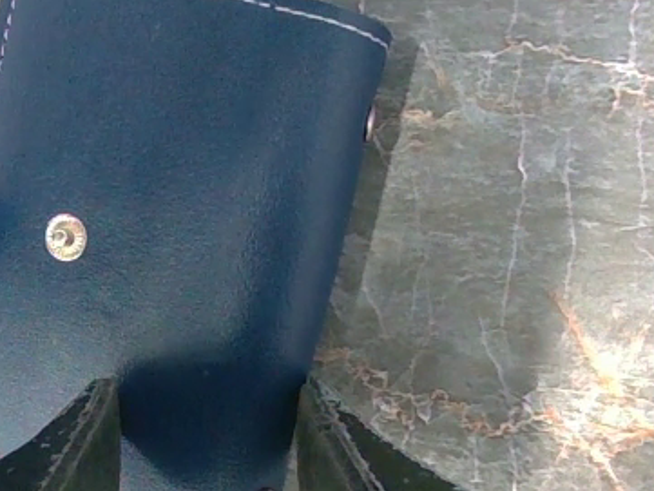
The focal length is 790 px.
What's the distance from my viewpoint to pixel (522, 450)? Its depth is about 14.7 cm.
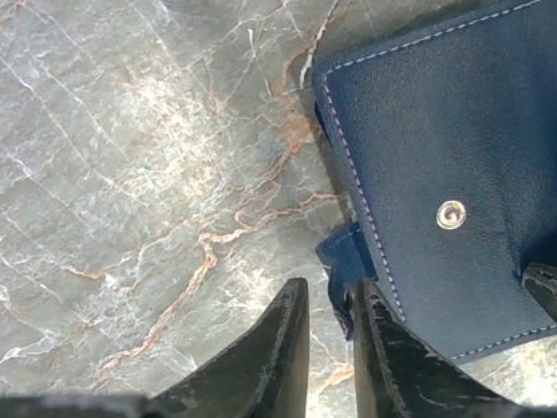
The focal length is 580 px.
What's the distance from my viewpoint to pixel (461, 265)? Its depth is about 16.8 cm.
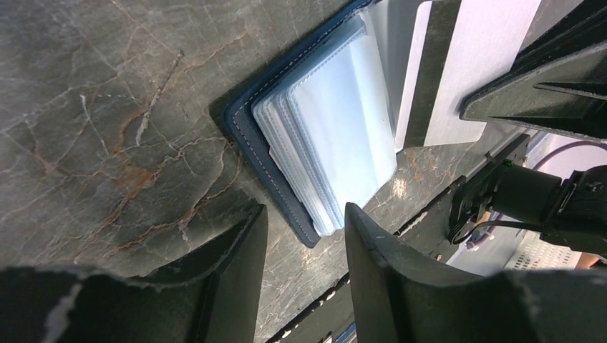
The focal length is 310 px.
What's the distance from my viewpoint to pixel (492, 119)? Its depth is about 17.1 cm.
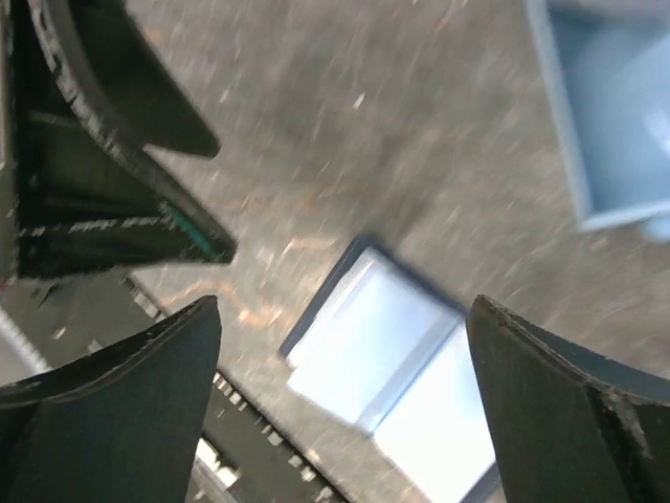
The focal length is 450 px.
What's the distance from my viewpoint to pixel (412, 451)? Its depth is about 27.1 cm.
